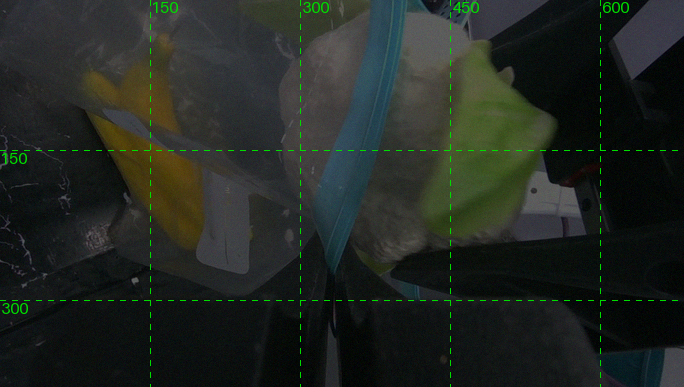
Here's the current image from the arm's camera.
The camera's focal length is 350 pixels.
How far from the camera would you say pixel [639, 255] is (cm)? It's roughly 9.0 cm from the lens.
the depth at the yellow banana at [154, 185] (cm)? Approximately 31.5 cm.
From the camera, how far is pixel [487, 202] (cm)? About 10.9 cm from the camera.
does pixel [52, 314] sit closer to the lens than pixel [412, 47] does no
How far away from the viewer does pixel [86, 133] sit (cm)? It's about 28.8 cm away.
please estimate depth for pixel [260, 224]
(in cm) It's roughly 39.4 cm from the lens.
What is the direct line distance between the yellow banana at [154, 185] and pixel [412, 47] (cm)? They're about 28.0 cm apart.
